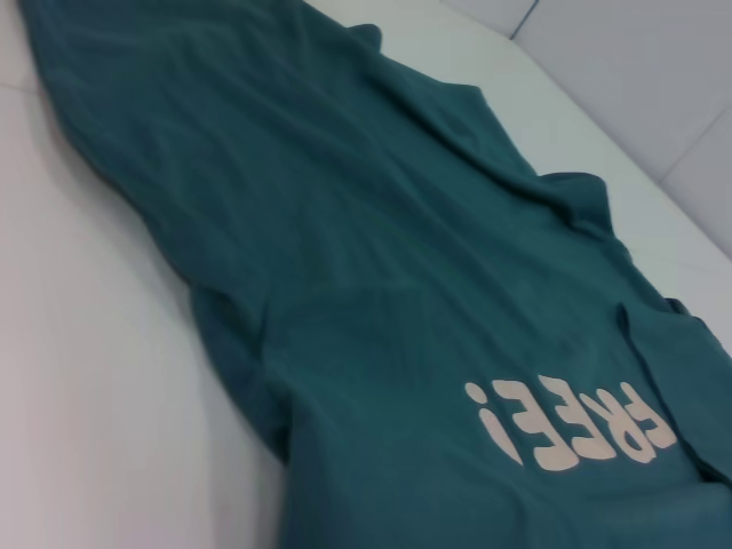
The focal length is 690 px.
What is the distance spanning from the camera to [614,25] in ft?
3.53

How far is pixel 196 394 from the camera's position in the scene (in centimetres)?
25.8

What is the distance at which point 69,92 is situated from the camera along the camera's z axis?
0.35 metres

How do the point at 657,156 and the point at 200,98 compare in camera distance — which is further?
the point at 657,156

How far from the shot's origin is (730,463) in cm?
44.6

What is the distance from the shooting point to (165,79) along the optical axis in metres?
0.42

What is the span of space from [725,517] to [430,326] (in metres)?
0.20

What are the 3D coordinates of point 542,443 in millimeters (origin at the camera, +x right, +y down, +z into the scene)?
(92, 82, 350)

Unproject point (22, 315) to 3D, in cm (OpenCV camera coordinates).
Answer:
(-11.6, 1.2, 24.2)

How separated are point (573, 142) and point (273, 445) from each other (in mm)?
757

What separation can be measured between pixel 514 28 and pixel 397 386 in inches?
40.59

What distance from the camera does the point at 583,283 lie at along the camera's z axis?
1.747 feet

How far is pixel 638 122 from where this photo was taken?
103.5cm

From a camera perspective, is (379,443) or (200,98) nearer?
(379,443)

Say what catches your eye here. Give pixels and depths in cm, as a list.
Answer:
- shirt [378,263]: 39.5 cm

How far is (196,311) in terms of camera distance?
282mm

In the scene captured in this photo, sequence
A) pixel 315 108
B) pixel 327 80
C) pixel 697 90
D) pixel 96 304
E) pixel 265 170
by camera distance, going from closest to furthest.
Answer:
1. pixel 96 304
2. pixel 265 170
3. pixel 315 108
4. pixel 327 80
5. pixel 697 90

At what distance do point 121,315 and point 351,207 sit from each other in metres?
0.19
